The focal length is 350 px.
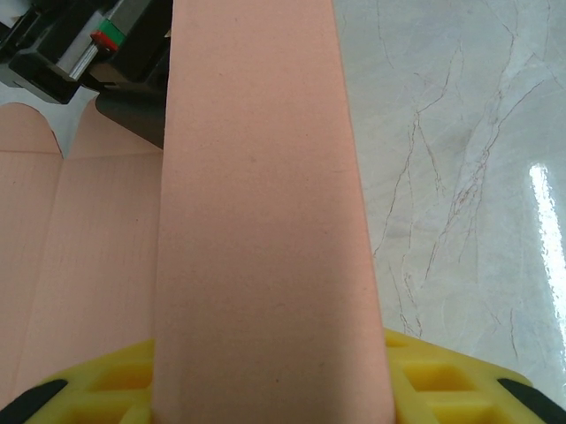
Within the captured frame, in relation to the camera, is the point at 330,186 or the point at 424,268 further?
the point at 424,268

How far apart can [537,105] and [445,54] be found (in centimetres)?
5.2

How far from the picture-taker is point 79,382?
0.205ft

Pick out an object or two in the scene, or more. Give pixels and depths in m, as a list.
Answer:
- long box panel [265,221]: 0.066 m

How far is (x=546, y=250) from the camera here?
5.63 inches

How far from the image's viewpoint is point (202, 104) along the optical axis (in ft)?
0.240

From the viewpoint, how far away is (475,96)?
0.171 metres

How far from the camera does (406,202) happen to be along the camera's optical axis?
0.164m

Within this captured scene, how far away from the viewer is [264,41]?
0.260 feet

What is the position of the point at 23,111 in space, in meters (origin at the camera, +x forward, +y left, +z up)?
(0.199, 0.148, 0.059)

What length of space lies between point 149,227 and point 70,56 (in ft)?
0.327

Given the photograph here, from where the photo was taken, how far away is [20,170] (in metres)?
0.194

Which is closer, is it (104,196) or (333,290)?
(333,290)

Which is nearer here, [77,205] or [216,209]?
[216,209]

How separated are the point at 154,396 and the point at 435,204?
14.3 cm

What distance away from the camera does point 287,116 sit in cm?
7.3

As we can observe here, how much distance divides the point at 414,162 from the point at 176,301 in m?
0.143

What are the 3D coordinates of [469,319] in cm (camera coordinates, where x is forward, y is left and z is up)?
(14.2, -7.9, -4.4)
